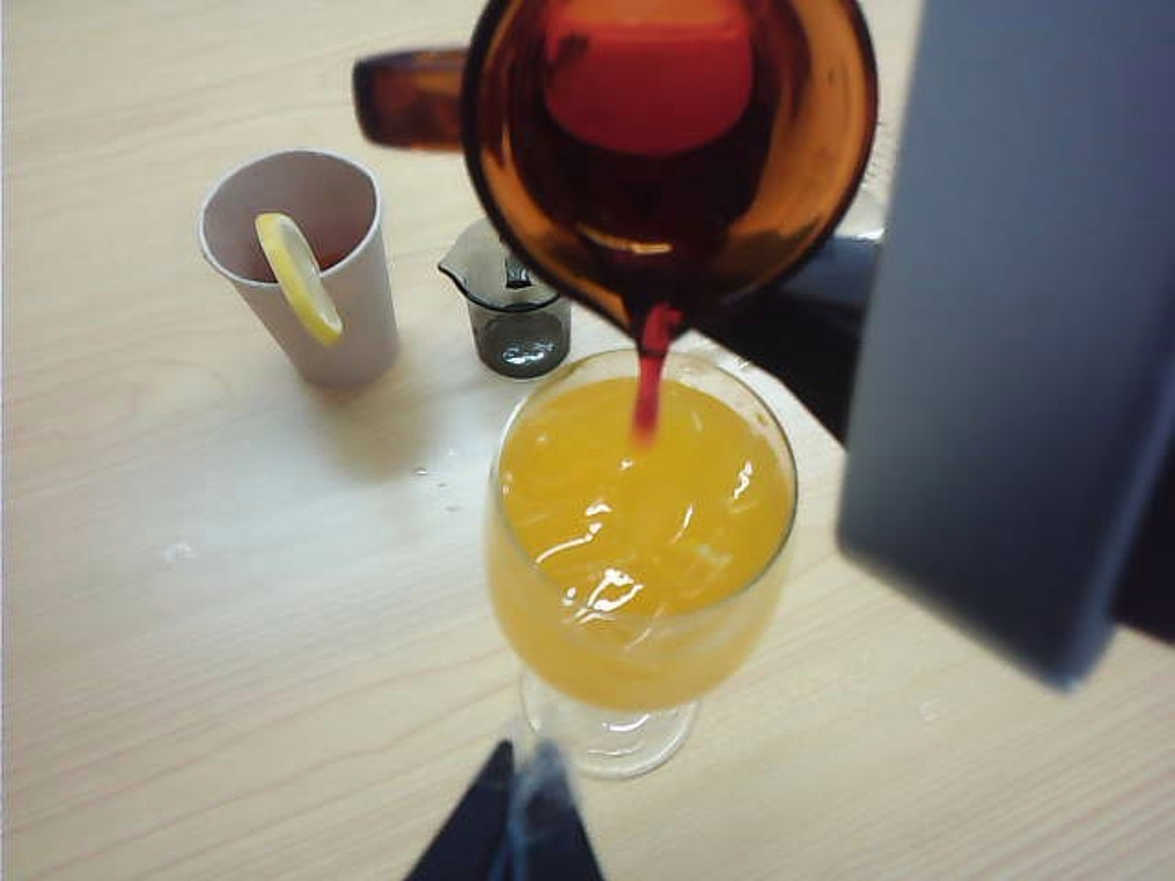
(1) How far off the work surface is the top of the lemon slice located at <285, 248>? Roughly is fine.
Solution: around 0.12 m
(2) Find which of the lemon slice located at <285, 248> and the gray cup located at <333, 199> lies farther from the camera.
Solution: the gray cup
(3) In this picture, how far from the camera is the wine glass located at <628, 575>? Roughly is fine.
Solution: around 0.16 m
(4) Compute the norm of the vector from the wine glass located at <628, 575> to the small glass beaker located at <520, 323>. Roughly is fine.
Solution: around 0.24 m
